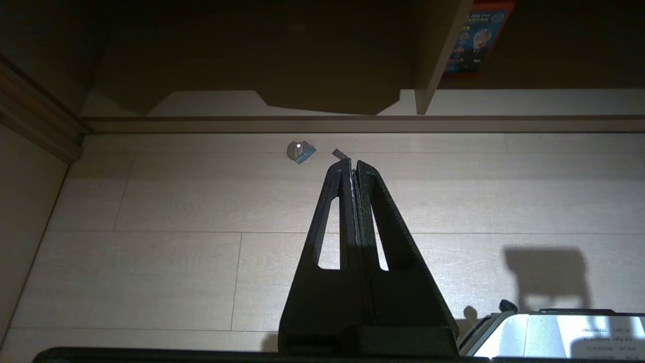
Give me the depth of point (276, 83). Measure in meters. It's roughly 0.779 m from the lens.
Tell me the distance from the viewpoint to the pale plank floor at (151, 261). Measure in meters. It's 0.703 m away.
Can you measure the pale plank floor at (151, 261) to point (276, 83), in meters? Close to 0.482 m.
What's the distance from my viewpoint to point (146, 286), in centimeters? Roughly 68.4 cm.
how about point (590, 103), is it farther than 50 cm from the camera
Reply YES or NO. YES
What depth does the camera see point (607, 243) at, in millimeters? The depth is 695 mm.
